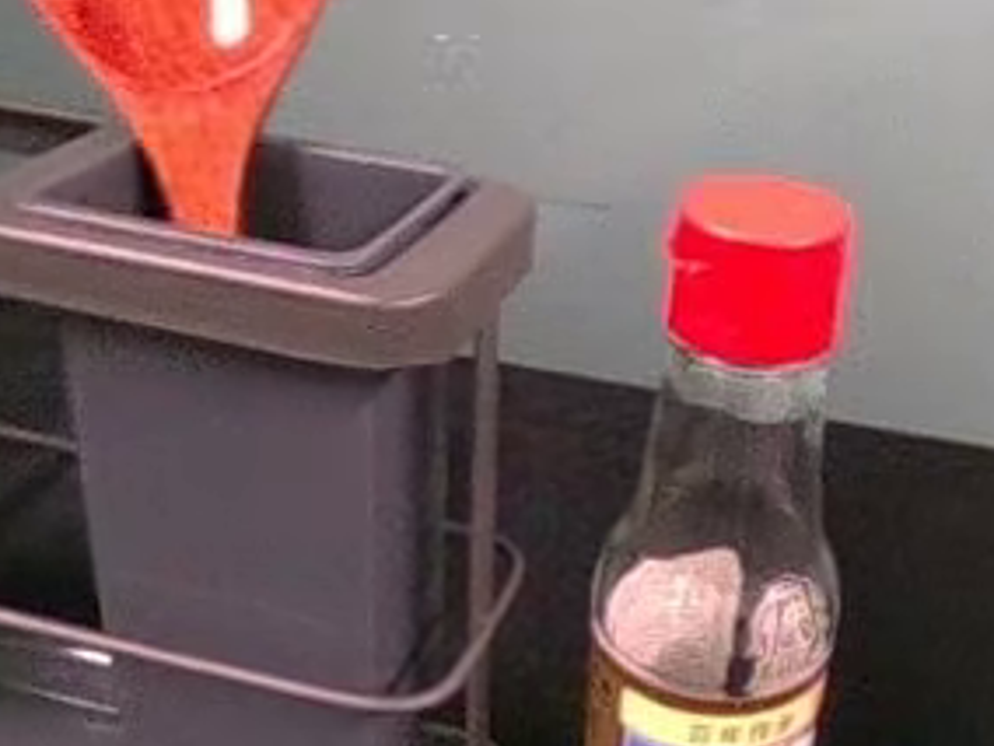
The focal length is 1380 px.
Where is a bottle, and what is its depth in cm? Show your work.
Location: (719, 586)
Edge pixels: (600, 568), (836, 597)
Size in the image = √((836 - 600)² + (597 - 568)²) = 238 px
Physical size ≈ 4.3 cm
Depth = focal length × physical size / size in the image = 1380 × 4.3 / 238 = 24.9 cm
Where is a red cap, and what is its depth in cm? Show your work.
Location: (757, 243)
Edge pixels: (673, 271), (845, 271)
Size in the image = 845 - 673 = 172 px
Physical size ≈ 2.7 cm
Depth = focal length × physical size / size in the image = 1380 × 2.7 / 172 = 21.7 cm
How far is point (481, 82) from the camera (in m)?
0.797
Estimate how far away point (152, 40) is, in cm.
24.6
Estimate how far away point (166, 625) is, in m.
0.260
